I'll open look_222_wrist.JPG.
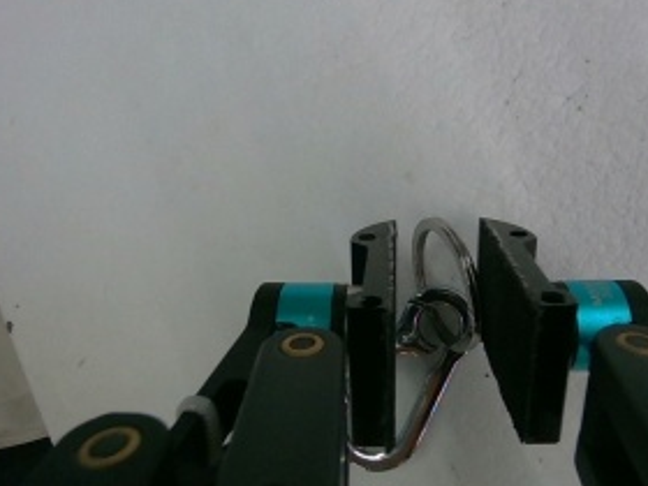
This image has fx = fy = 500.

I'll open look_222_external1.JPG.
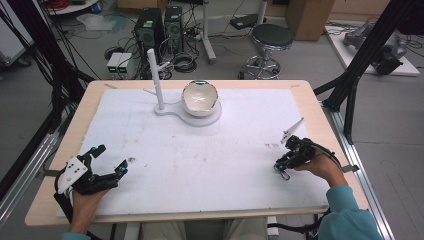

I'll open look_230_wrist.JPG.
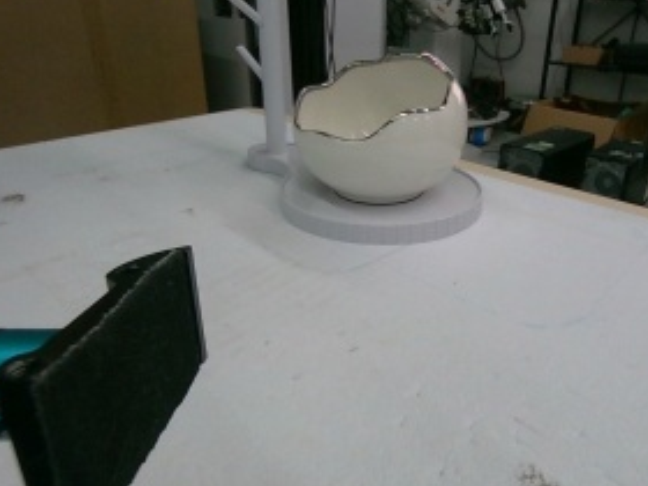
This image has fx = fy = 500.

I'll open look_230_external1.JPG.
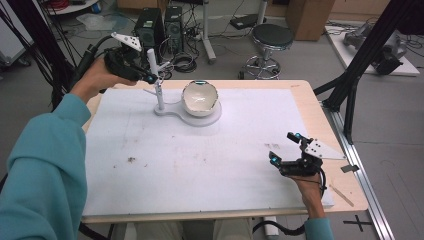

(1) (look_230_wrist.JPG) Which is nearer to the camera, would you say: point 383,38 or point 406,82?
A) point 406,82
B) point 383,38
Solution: A
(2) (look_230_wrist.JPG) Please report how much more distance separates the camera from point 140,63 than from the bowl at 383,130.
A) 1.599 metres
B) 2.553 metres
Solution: A
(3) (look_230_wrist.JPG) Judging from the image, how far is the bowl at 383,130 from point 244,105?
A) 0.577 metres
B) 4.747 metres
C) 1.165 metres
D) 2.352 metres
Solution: D
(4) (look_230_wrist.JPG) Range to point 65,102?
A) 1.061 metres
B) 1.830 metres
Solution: B
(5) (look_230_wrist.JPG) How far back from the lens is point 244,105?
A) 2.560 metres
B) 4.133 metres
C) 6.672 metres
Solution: A
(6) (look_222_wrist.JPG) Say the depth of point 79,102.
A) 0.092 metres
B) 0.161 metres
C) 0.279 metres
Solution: B
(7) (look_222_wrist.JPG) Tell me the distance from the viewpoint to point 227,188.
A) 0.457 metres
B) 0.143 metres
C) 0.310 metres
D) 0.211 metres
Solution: B
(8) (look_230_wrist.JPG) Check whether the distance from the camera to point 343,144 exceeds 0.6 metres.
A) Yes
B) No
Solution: B
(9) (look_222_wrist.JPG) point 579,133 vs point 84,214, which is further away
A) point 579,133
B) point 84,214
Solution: B
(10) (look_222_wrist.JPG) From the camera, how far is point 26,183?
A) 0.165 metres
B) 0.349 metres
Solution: A
